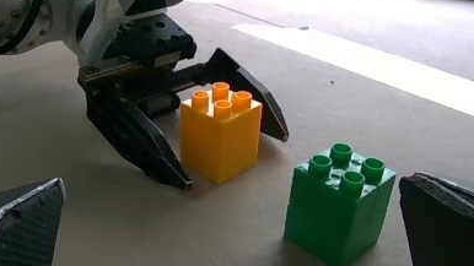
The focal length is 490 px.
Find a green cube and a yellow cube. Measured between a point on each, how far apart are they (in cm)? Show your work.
Green cube: pixel (341, 188), depth ≈ 19.4 cm
Yellow cube: pixel (219, 126), depth ≈ 24.8 cm
Offset in the image plane ≈ 5.3 cm
Depth offset = 24.8 - 19.4 = 5.4 cm
Straight-line distance = √(offset in the image plane² + depth offset²) = √(5.3² + 5.4²) = 7.6 cm
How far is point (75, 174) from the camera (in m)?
0.269
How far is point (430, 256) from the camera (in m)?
0.086
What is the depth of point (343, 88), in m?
0.363
